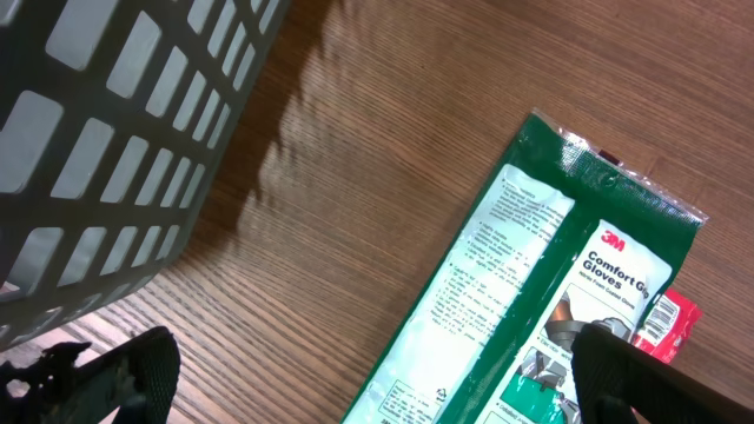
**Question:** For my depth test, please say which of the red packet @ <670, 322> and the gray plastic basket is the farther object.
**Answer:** the red packet

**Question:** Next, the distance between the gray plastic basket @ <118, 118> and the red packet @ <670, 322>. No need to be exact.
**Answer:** approximately 324 millimetres

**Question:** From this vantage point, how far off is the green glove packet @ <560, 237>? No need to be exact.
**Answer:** approximately 246 millimetres

